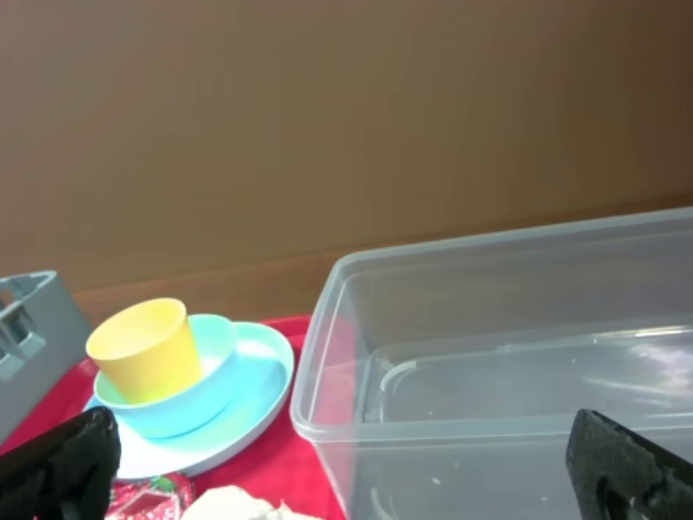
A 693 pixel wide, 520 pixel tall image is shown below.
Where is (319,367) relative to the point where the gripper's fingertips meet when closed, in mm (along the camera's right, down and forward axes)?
(-14, 26, 167)

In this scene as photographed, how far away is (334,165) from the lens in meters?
0.59

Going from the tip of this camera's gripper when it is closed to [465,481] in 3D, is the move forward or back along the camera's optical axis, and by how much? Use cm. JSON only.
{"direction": "forward", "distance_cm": 13.9}

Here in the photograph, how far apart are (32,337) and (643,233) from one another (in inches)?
21.18

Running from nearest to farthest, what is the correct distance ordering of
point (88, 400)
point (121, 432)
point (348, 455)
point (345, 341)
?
point (348, 455) → point (345, 341) → point (121, 432) → point (88, 400)

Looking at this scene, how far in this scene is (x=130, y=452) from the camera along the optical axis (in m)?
0.36

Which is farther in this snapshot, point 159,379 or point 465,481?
point 159,379

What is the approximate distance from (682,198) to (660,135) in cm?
9.0

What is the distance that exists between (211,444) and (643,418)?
28.3cm

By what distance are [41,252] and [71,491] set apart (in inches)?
28.87

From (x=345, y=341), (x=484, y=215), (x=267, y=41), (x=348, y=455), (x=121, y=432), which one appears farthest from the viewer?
(x=484, y=215)

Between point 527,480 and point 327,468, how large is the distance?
98mm

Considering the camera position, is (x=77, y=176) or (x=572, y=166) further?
(x=77, y=176)

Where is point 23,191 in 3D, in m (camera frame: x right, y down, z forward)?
(-0.449, -0.096, 0.644)

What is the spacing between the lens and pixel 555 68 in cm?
51.9

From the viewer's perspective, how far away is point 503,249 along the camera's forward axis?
35.3 cm

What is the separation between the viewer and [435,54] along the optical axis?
522mm

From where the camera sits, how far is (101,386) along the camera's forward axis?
0.37 meters

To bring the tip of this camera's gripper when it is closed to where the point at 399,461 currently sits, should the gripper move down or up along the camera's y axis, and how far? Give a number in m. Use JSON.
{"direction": "down", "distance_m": 0.063}

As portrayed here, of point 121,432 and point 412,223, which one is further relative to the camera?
point 412,223

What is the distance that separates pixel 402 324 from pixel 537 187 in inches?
11.94

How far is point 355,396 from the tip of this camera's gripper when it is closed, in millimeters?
254

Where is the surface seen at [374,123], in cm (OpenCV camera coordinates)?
(3.4, -16.4, 56.2)

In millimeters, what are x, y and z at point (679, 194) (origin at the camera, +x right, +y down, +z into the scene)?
(407, -80, 570)

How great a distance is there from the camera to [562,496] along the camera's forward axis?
233 millimetres

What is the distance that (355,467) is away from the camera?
0.23m

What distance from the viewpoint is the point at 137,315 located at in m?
0.38
